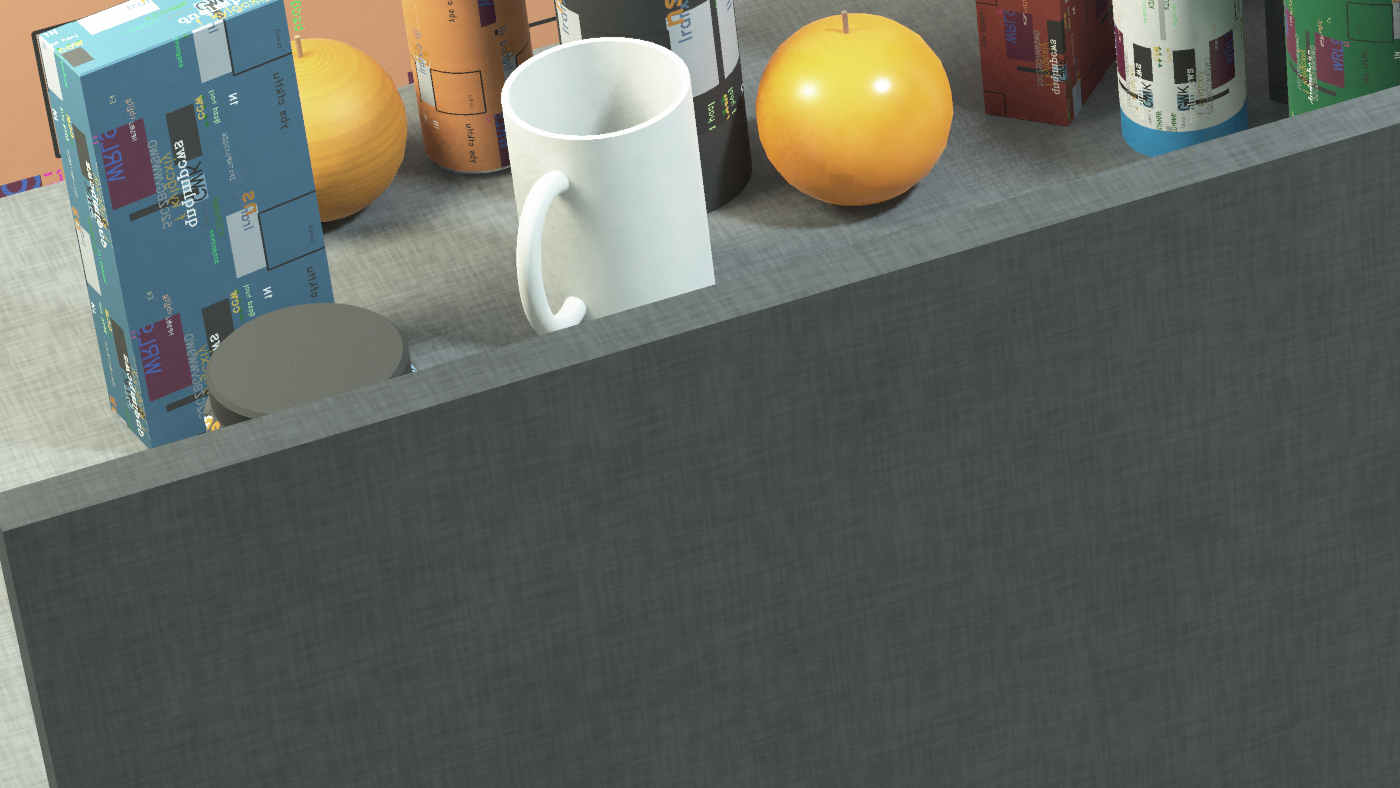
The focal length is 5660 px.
Distance of the spot at column 7, row 686 from the lens? No need to be exact. -> 2.2 m.
Can you tell me which is farther away, the box at column 183, row 190 or the spot at column 285, row 466? -> The box at column 183, row 190.
Say the depth of the spot at column 1081, row 249. No need to be exact. -> 1.8 m.
What distance is the mug at column 605, row 180 from the camera at? No need to be exact. -> 2.3 m.
For the spot at column 501, row 330 and the spot at column 879, row 755, how much farther from the camera is the first? No need to be exact. -> 0.5 m.
What depth does the camera see the spot at column 399, row 146 at? No need to be exact. -> 2.4 m.
dist the mug at column 605, row 180 to the spot at column 501, row 330? No need to be exact. -> 0.1 m.
